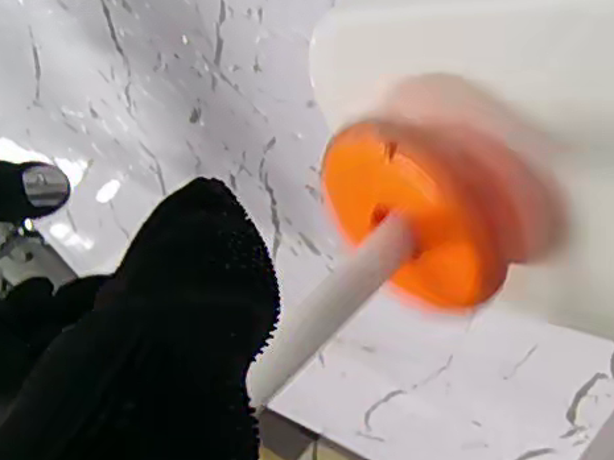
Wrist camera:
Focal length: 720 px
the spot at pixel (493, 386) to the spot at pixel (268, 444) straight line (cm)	59.3
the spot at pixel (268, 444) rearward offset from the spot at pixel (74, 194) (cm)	27.1
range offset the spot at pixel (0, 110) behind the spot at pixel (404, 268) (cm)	38.4
